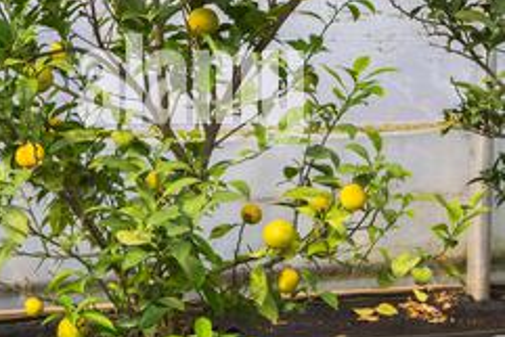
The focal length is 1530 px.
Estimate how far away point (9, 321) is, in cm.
385.4
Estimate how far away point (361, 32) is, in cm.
399.6
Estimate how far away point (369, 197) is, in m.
2.52
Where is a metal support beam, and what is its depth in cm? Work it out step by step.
Position in the image: (480, 227)
Opposite edges: (478, 302), (482, 137)
Size in pixels = √((482 - 478)² + (302 - 137)²) = 165 px
Real size ≈ 43.5 cm
Depth = focal length × real size / size in pixels = 1530 × 43.5 / 165 = 403.4 cm
